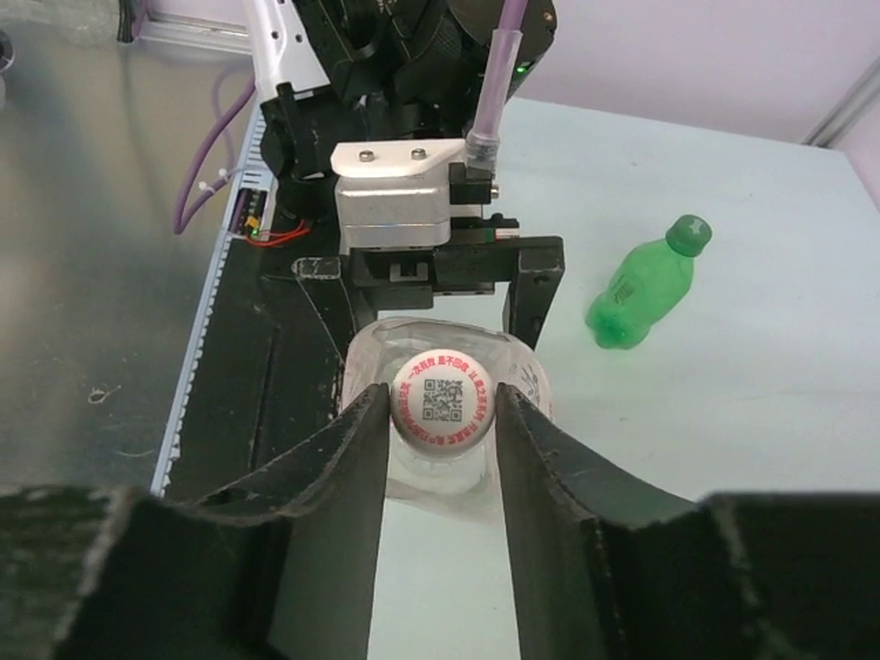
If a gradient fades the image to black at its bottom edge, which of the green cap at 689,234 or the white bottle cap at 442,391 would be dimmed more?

the white bottle cap

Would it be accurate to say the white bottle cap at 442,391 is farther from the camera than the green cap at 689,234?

no

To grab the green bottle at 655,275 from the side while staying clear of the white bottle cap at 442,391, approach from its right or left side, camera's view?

right

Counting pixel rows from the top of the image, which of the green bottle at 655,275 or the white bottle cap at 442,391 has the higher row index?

the white bottle cap

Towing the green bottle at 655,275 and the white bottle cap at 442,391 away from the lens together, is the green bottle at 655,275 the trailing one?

no

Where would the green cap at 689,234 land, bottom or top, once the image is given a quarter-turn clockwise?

bottom

